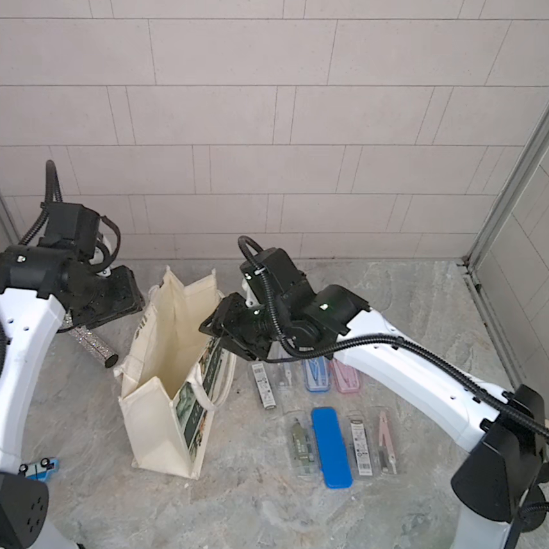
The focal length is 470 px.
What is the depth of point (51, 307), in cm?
48.7
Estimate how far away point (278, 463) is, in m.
0.878
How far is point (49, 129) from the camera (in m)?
0.963
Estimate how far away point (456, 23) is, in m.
0.825
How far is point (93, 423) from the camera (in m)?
0.923
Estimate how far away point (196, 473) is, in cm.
85.9
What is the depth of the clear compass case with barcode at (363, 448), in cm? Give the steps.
True size ≈ 11.0 cm
Edges: (363, 418), (363, 478)
Apparent size = 478 − 418 = 60 px
Distance = focal length × true size ÷ apparent size = 470 × 11.0 ÷ 60 = 86.2 cm
